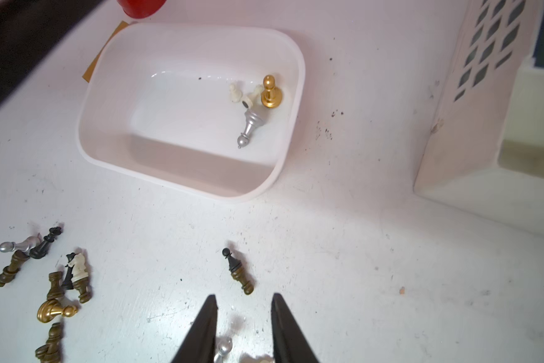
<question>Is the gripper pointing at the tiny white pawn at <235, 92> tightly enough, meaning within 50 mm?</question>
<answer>No</answer>
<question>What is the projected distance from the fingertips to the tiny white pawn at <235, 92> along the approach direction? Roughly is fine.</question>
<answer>0.23 m</answer>
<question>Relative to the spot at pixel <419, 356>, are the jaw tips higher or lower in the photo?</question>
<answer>Higher</answer>
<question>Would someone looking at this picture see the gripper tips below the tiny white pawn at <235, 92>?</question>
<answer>Yes</answer>
